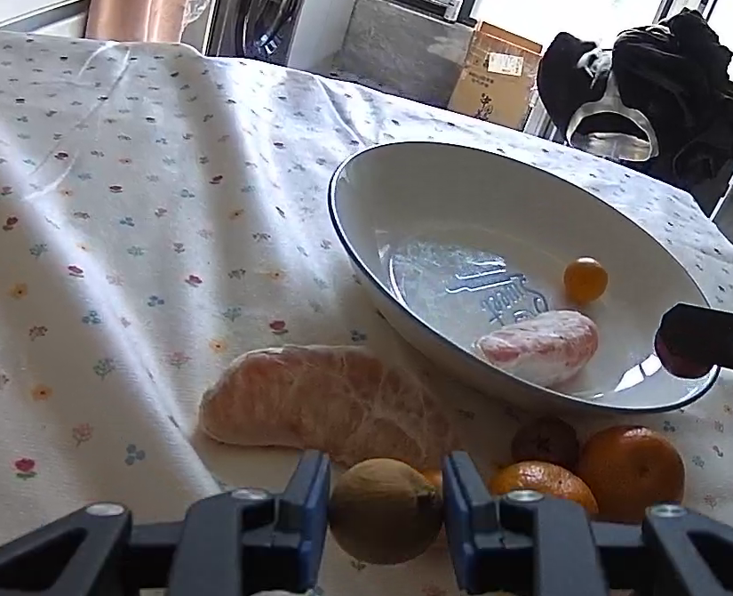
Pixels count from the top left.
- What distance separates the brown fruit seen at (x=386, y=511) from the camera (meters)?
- Approximately 0.130 m
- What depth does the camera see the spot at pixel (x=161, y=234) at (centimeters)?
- Approximately 29.9 cm
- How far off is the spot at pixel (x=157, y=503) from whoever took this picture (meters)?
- Approximately 0.185 m
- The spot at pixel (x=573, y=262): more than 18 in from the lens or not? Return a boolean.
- False
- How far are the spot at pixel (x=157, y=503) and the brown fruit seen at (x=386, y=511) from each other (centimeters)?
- Approximately 8.9 cm
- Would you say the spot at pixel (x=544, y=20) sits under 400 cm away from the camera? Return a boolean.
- True
